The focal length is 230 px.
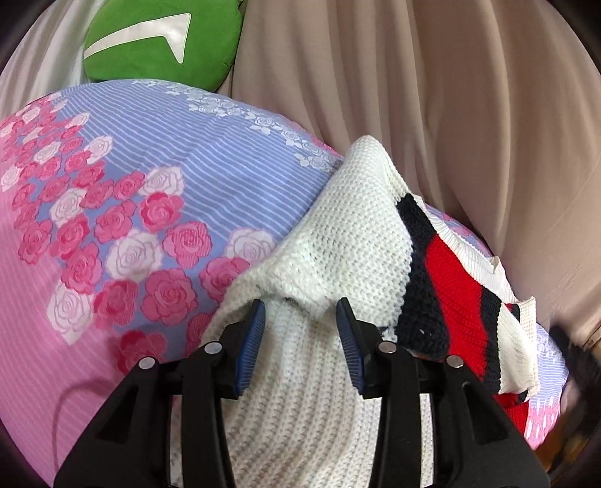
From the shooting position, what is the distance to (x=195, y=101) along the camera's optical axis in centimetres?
22.2

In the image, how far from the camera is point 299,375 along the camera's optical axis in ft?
0.352

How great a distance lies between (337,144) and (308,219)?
27.2cm

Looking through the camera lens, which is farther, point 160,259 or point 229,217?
point 229,217

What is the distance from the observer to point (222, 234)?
0.147 metres

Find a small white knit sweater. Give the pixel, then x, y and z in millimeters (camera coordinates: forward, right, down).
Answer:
[338,233], at (150, 25, -7)

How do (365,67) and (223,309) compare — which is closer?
(223,309)

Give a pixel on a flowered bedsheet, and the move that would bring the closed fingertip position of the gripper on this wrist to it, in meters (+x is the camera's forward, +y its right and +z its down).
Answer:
(150, 188), offset (0.013, -0.111, -0.077)

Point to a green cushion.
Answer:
(162, 41)

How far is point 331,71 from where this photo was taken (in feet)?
0.938

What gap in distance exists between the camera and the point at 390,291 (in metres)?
0.142

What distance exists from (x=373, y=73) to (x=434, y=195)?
0.240 metres

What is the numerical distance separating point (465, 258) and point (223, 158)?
29.9 cm

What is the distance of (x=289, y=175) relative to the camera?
0.660 feet

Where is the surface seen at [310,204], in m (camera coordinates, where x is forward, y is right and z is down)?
(0.192, 0.009, -0.033)

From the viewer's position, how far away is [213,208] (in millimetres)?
155

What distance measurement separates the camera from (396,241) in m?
0.156

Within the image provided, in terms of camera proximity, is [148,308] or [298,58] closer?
[148,308]

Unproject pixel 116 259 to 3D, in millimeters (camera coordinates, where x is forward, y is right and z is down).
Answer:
(107, -111, 9)

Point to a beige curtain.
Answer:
[451, 94]

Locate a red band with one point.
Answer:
(451, 285)
